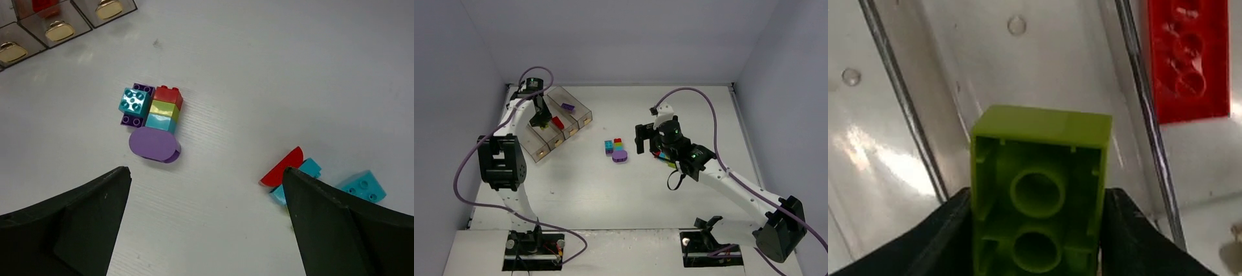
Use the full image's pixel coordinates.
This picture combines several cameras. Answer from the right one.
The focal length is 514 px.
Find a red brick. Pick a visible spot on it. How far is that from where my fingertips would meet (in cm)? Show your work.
Where the fingertips would meet: at (1035, 200), depth ≈ 14.9 cm
Red brick: at (1188, 42), depth ≈ 20.6 cm
Forward = object depth - fingertip depth = 20.6 - 14.9 = 5.7 cm
Right of the fingertips ≈ 6.0 cm
Down from the fingertips ≈ -5.7 cm
Straight-line distance = √(forward² + right² + down²) = √(5.7² + 6.0² + (-5.7)²) = 10.0 cm
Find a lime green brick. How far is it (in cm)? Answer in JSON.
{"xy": [1038, 245], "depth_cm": 13.4}
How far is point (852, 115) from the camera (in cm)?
23.4
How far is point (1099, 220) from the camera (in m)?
0.12
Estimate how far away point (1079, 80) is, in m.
0.23
